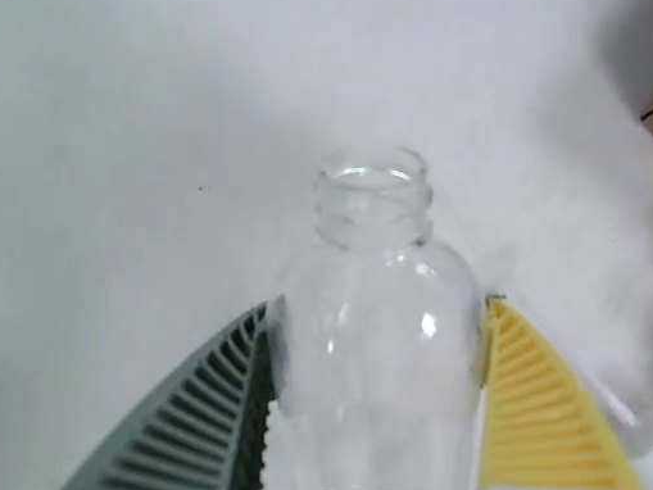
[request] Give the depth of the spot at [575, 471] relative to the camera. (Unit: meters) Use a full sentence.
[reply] The camera sees the spot at [575, 471] at a depth of 0.085 metres.
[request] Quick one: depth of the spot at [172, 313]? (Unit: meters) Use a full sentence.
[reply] The distance between the lens and the spot at [172, 313] is 0.194 metres.
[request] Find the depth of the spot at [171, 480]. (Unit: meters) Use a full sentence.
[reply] The camera is separated from the spot at [171, 480] by 0.085 metres.
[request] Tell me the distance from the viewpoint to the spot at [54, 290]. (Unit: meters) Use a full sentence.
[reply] The distance from the camera to the spot at [54, 290] is 0.195 metres.
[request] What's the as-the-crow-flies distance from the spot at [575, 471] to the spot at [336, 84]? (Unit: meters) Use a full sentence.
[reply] The segment joining the spot at [575, 471] and the spot at [336, 84] has a length of 0.164 metres.
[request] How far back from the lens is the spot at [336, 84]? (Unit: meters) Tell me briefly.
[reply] The spot at [336, 84] is at a depth of 0.215 metres.
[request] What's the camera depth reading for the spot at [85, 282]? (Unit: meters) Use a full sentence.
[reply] The camera is separated from the spot at [85, 282] by 0.196 metres.
